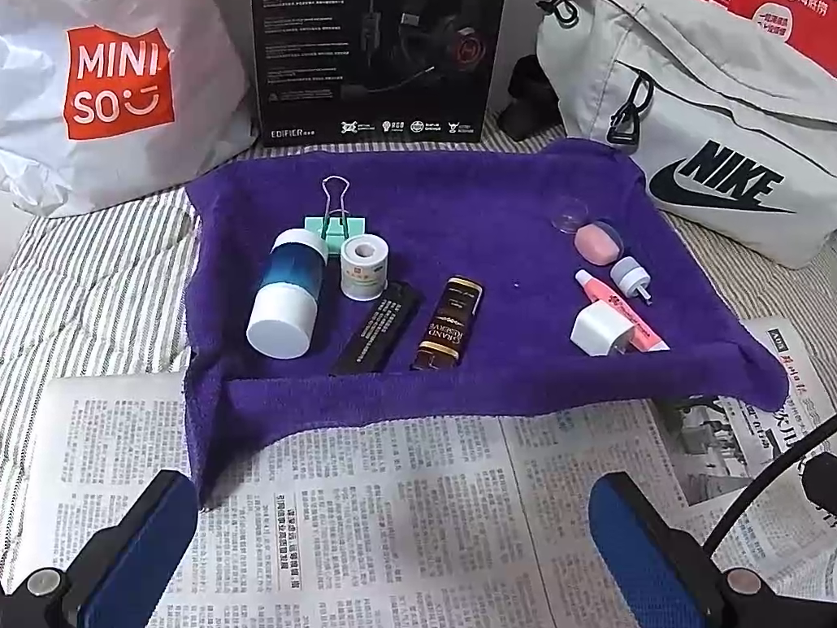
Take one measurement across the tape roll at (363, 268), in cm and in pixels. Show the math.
Real span ≈ 4.2 cm
Edges: (362, 301), (365, 233)
Apparent span = √((365 - 362)² + (301 - 233)²) = 68 px
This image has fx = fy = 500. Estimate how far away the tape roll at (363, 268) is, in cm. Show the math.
Distance = focal length · real span / apparent span = 500 · 4.2 / 68 = 30.9 cm
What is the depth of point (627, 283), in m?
0.314
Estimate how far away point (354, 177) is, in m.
0.366
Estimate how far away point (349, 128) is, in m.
0.430
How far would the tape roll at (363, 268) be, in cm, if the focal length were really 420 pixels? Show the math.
Distance = focal length · real span / apparent span = 420 · 4.2 / 68 = 25.9 cm
